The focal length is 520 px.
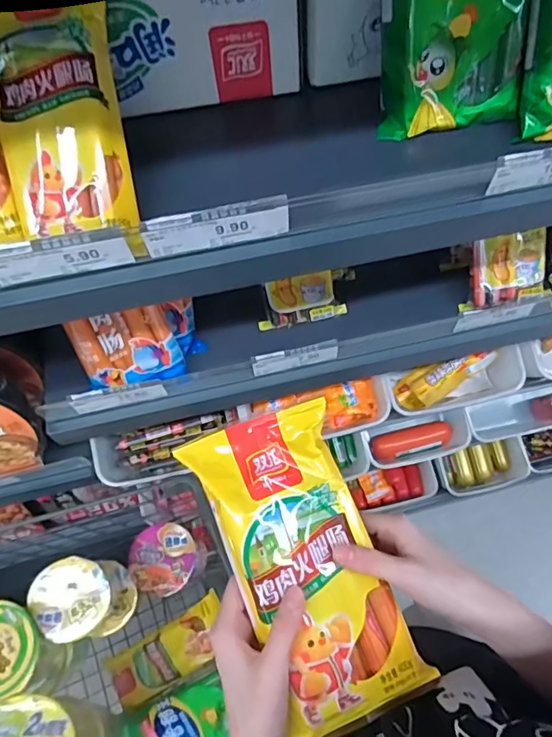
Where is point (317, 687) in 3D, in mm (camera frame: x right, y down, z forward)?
(29, 218, 346)

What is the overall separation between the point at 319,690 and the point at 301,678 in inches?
0.58

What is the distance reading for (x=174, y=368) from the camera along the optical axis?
600 millimetres

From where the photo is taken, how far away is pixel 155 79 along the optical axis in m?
0.474

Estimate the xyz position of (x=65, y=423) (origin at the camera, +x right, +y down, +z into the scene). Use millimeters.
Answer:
(-238, 64, 614)

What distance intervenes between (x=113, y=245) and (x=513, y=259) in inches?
18.15

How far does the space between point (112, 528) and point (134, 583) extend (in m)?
0.092

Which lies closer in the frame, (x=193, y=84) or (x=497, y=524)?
(x=193, y=84)

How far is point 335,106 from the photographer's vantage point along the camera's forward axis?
0.519 metres

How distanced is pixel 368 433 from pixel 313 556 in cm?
71.7

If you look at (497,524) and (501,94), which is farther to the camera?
(497,524)

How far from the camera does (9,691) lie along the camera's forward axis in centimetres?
66.7

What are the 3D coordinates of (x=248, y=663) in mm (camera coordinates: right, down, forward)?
(-17, 199, 346)

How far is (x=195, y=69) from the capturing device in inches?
18.63

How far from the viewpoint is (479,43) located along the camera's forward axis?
430mm

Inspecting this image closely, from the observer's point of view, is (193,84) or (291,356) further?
(291,356)

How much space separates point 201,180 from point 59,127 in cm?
17.4

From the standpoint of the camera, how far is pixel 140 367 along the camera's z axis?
1.921ft

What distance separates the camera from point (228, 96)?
498 millimetres

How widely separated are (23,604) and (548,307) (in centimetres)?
79.0

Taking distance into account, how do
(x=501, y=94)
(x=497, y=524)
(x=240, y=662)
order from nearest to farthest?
1. (x=240, y=662)
2. (x=501, y=94)
3. (x=497, y=524)

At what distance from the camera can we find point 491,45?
433 mm

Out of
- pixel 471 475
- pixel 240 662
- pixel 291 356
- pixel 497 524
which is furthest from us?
pixel 497 524
